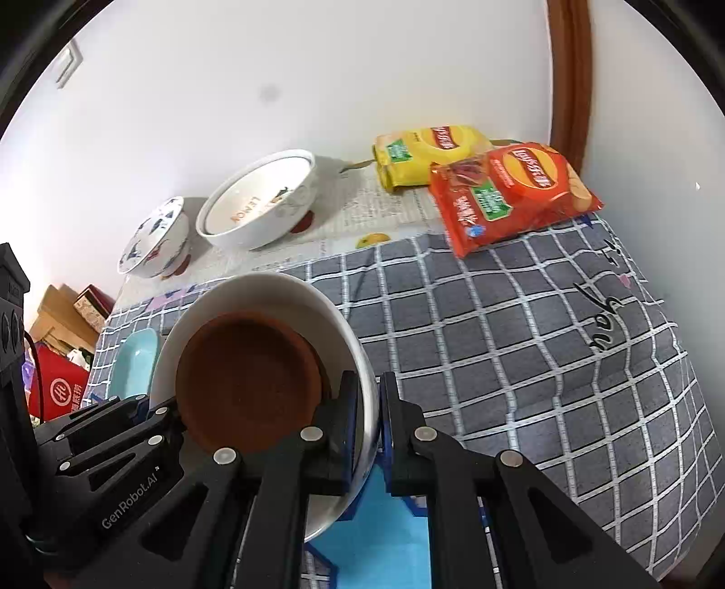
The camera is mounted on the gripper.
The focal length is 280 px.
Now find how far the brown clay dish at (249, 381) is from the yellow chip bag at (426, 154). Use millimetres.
333mm

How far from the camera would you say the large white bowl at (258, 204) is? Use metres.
0.416m

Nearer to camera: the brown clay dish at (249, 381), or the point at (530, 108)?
the brown clay dish at (249, 381)

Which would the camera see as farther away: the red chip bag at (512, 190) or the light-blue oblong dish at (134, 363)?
the light-blue oblong dish

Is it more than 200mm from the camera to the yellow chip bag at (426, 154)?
yes

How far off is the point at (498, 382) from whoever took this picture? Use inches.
7.8in

